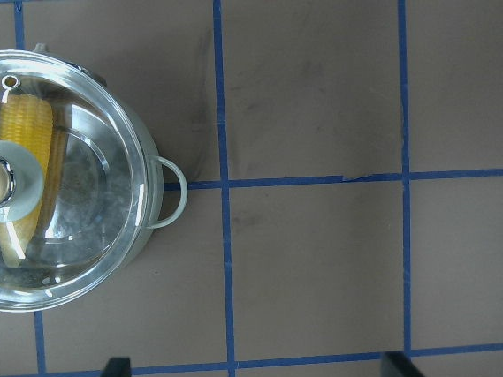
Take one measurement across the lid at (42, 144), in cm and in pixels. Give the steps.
True size ≈ 24.1 cm
Edges: (42, 55), (42, 308)
Apparent size = 308 - 55 = 253 px
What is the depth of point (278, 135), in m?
0.52
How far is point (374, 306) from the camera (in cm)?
54.3
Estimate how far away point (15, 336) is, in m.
0.52
